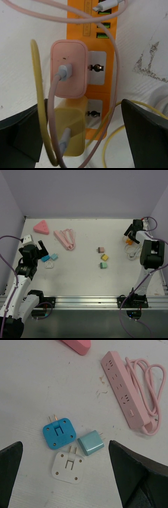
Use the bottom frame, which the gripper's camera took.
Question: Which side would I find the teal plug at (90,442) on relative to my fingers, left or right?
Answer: Right.

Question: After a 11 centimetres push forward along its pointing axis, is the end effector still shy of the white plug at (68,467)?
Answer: No.

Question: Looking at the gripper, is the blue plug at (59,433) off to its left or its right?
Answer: Left.

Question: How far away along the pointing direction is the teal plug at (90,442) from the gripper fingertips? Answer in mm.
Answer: 87 millimetres.

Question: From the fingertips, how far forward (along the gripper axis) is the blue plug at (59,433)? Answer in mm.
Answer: 104 millimetres.

